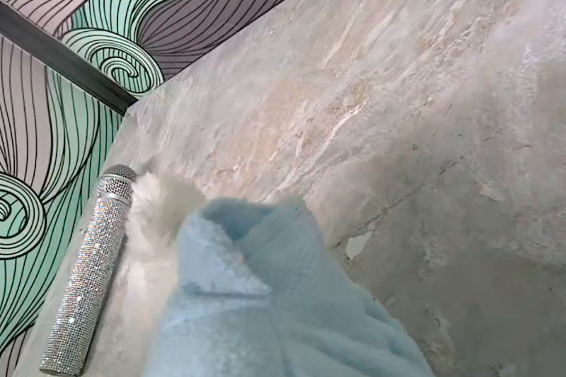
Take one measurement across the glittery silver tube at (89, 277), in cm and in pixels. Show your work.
Actual size ~ 22.6 cm
Endpoints: (59, 374), (125, 166)
Size in pixels = sqrt((125 - 59)**2 + (374 - 166)**2) = 218 px
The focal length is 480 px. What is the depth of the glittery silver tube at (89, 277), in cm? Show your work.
Distance from the camera = focal length * actual size / size in pixels = 480 * 22.6 / 218 = 49.8 cm
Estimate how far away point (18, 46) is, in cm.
74.6
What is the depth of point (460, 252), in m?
0.24
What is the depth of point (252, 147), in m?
0.44
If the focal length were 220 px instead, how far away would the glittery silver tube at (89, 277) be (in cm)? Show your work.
Distance from the camera = focal length * actual size / size in pixels = 220 * 22.6 / 218 = 22.8 cm
